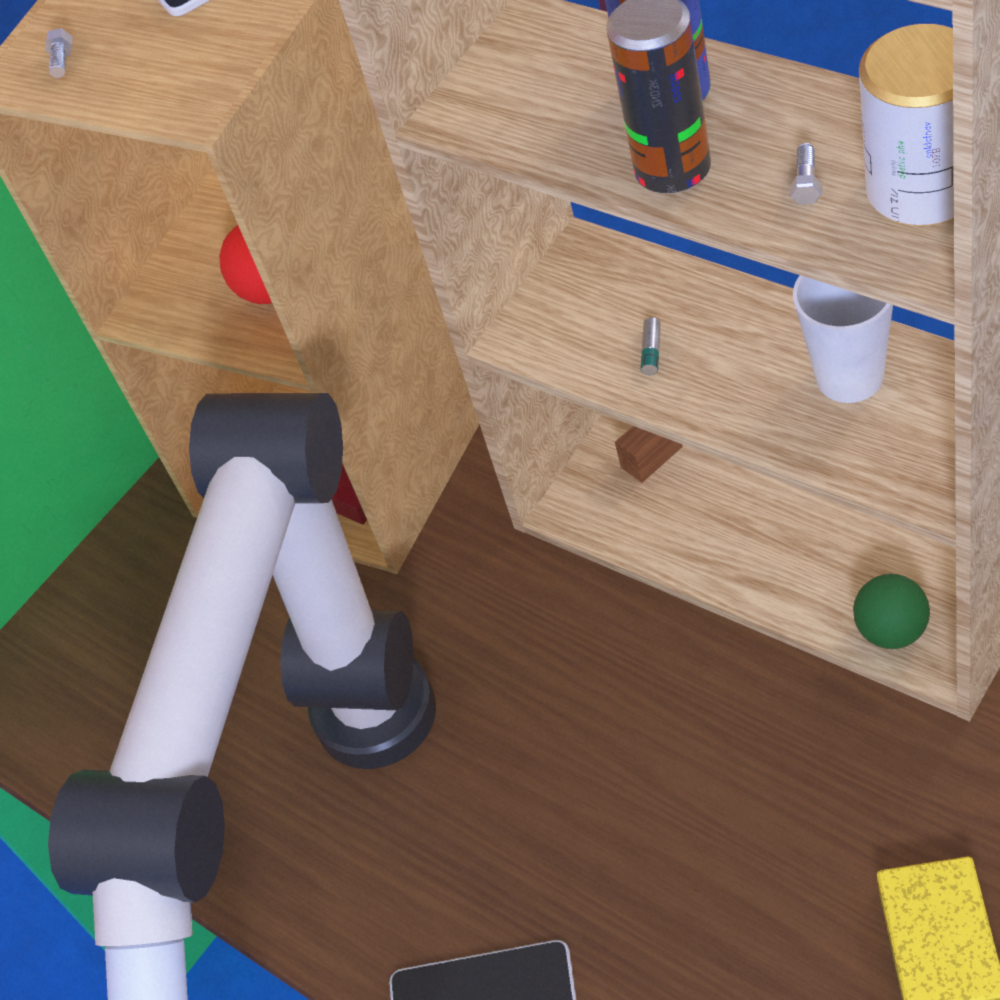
Checking: how far is the bolt at 805,177 from my camera right now? No need to be exact. Say it as you would aloud. Answer: One hundred twenty-two centimetres
From the camera, how far is the can at 660,93? No need to be exact. Say it as you would aloud. Answer: One hundred nineteen centimetres
Work out how far the battery at 650,346 is from the bolt at 805,177. No need to be exact. Say it as you would aloud. Answer: Thirty centimetres
From the camera's point of view, which is nearer: the spot at 905,314 or the battery at 650,346? Answer: The battery at 650,346
How far does the spot at 812,614 lie from the point of view of this shot? No need to be exact. Say it as you would aloud. Answer: One hundred sixty-three centimetres
The cup at 843,349 is how far from the camera? No need to be exact. Say it as you would aloud. Answer: One hundred thirty-eight centimetres
How far from the camera would you say the spot at 523,466 is? No need to be exact. Say it as you would aloud. Answer: One hundred seventy-one centimetres
What is the distance between the camera and the spot at 980,681? No need to be exact. Say it as you would aloud. Answer: One hundred fifty-three centimetres
